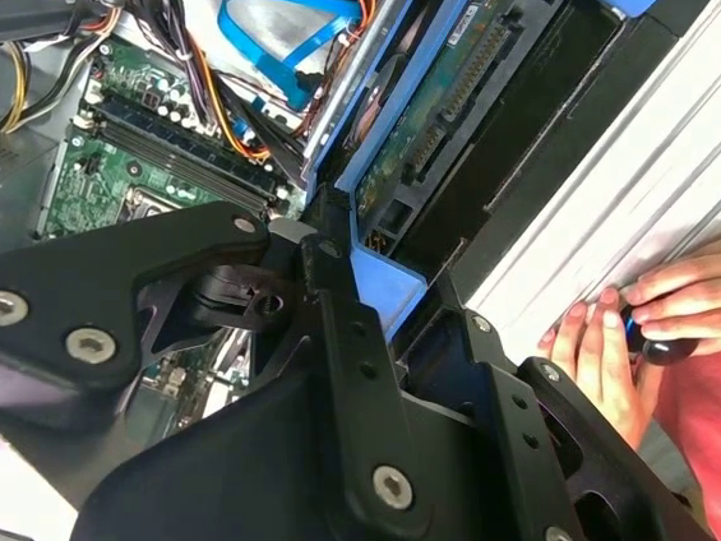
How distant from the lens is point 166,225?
3.84 inches

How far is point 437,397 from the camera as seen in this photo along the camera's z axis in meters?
0.120

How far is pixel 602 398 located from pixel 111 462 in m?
0.480

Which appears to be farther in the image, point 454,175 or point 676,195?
point 676,195

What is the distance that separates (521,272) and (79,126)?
1.223 feet

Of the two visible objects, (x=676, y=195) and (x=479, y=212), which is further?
(x=676, y=195)

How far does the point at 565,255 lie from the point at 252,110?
11.66 inches

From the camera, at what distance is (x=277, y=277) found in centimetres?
11.3

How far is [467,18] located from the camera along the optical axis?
0.435ft

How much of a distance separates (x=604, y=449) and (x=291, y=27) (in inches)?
13.16

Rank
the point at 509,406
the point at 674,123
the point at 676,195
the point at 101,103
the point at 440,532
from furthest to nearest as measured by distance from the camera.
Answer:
the point at 676,195 → the point at 674,123 → the point at 101,103 → the point at 509,406 → the point at 440,532

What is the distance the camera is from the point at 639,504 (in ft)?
0.305

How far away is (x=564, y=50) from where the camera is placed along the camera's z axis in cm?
12.0

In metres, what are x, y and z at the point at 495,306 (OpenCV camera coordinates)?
(0.125, 0.034, 0.474)

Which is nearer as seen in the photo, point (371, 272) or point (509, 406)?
point (509, 406)

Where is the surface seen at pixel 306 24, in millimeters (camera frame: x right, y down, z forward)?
(-37, -171, 348)

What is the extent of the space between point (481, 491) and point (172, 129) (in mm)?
345

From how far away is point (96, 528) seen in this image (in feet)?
0.172

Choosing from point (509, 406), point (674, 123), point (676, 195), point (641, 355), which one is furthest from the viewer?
point (641, 355)

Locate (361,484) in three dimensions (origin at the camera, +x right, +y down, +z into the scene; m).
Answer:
(0.000, 0.027, 0.064)

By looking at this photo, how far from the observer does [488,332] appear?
0.418ft

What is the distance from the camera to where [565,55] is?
12.0 centimetres
